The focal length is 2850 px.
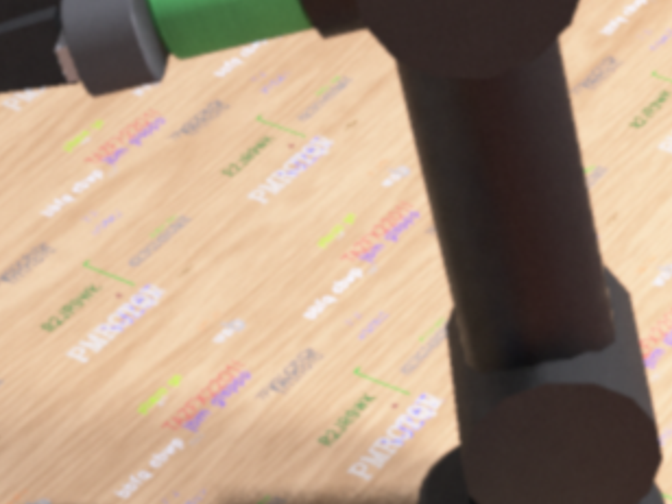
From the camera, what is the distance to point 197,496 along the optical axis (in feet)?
4.957

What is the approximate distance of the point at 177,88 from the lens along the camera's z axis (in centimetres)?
183.2

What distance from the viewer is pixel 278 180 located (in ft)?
5.744

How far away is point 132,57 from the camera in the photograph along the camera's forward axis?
121.3cm

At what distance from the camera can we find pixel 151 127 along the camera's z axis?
5.889ft

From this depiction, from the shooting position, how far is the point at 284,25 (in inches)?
48.54

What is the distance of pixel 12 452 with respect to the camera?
1.537 metres
